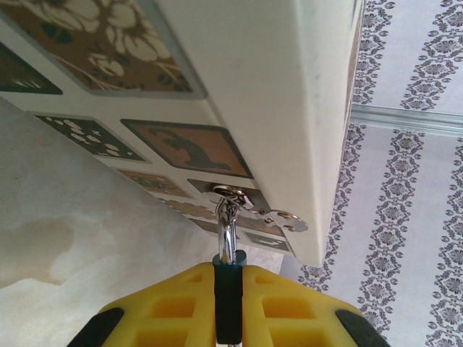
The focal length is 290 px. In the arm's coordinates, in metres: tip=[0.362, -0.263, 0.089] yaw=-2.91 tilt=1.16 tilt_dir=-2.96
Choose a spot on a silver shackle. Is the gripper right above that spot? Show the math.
Silver shackle: pixel (228, 230)
Going straight down, the gripper lands at: (72, 222)
Error right in the picture ≈ 0.007 m
Error up in the picture ≈ 0.015 m (measured in the arm's xy plane; from this camera angle, the point appears below the landing spot)
Picture right, in the arm's axes = (cos(yaw), sin(yaw)) = (cos(-2.91), sin(-2.91)) = (-0.973, -0.230)
Picture up, in the arm's axes = (-sin(yaw), cos(yaw)) = (0.230, -0.973)
Move = error right × picture right + error up × picture up = 0.007 × (-0.973, -0.230) + 0.015 × (0.230, -0.973) = (-0.003, -0.016) m
Target = tip + move = (0.362, -0.263) + (-0.003, -0.016) = (0.359, -0.279) m
Length of the move = √((-0.003)² + (-0.016)²) = 0.016 m
Lined up (within 0.02 m)? 0.016 < 0.02, so yes
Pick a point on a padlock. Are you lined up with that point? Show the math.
Padlock: pixel (229, 304)
Going straight down, the gripper lands at: (72, 222)
Error right in the picture ≈ -0.010 m (measured in the arm's xy plane; from this camera angle, the point appears right of the landing spot)
Error up in the picture ≈ 0.001 m
Picture right, in the arm's axes = (cos(yaw), sin(yaw)) = (cos(-2.91), sin(-2.91)) = (-0.973, -0.230)
Picture up, in the arm's axes = (-sin(yaw), cos(yaw)) = (0.230, -0.973)
Move = error right × picture right + error up × picture up = -0.010 × (-0.973, -0.230) + 0.001 × (0.230, -0.973) = (0.010, 0.001) m
Target = tip + move = (0.362, -0.263) + (0.010, 0.001) = (0.372, -0.262) m
Length of the move = √(0.010² + 0.001²) = 0.010 m
Lined up (within 0.02 m)? 0.010 < 0.02, so yes
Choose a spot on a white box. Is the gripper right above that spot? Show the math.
White box: pixel (275, 87)
Going straight down, the gripper lands at: (72, 222)
Error right in the picture ≈ -0.014 m (measured in the arm's xy plane; from this camera angle, the point appears right of the landing spot)
Error up in the picture ≈ 0.066 m
Picture right, in the arm's axes = (cos(yaw), sin(yaw)) = (cos(-2.91), sin(-2.91)) = (-0.973, -0.230)
Picture up, in the arm's axes = (-sin(yaw), cos(yaw)) = (0.230, -0.973)
Move = error right × picture right + error up × picture up = -0.014 × (-0.973, -0.230) + 0.066 × (0.230, -0.973) = (0.029, -0.061) m
Target = tip + move = (0.362, -0.263) + (0.029, -0.061) = (0.391, -0.324) m
Length of the move = √(0.029² + (-0.061)²) = 0.068 m
Lined up (within 0.02 m)? 0.068 ≥ 0.02, so no
